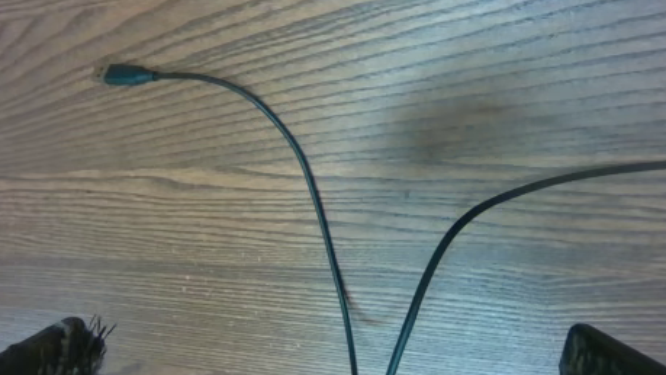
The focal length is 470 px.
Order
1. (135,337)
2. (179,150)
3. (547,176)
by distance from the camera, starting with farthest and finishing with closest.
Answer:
(135,337), (179,150), (547,176)

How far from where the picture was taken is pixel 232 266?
349 millimetres

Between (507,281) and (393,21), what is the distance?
0.567ft

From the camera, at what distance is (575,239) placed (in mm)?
274

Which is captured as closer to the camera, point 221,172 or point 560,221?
point 560,221

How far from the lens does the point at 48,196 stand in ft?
1.270

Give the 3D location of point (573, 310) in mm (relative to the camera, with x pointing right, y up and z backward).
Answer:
(145, -74, -284)

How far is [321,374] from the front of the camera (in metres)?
0.347

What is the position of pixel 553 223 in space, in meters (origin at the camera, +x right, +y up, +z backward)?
(0.130, -0.021, -0.276)

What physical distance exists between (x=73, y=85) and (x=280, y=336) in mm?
246

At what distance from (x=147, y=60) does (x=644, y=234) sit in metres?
0.336

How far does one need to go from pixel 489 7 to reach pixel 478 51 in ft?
0.079

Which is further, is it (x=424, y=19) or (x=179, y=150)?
(x=179, y=150)

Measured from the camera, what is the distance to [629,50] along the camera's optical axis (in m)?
0.245

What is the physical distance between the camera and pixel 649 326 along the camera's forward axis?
0.273 metres

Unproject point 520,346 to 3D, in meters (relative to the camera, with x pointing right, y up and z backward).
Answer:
(0.118, -0.100, -0.299)

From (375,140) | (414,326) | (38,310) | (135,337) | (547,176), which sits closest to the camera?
(547,176)

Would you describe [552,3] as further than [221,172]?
No

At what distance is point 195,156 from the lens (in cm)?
33.7

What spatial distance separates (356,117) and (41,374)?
24.1 centimetres

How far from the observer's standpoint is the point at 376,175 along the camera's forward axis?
301 millimetres

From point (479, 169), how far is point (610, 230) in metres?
0.080

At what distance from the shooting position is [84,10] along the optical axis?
33.7cm
